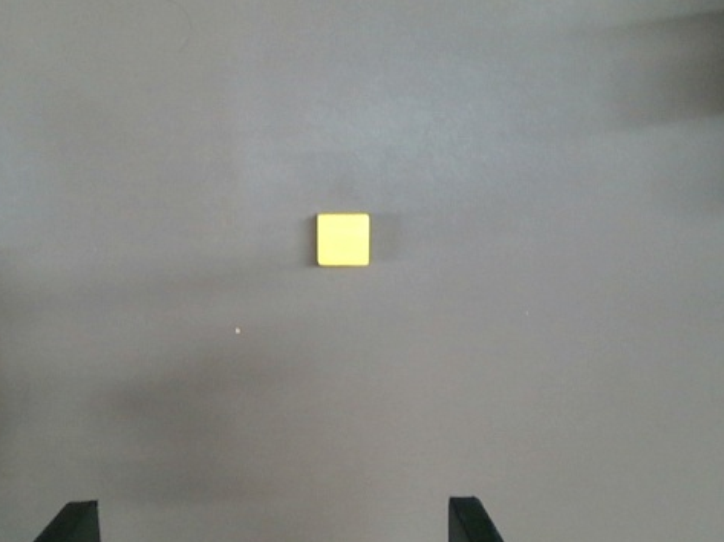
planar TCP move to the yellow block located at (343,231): right 2 inches / up 3 inches
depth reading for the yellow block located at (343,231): 23 inches
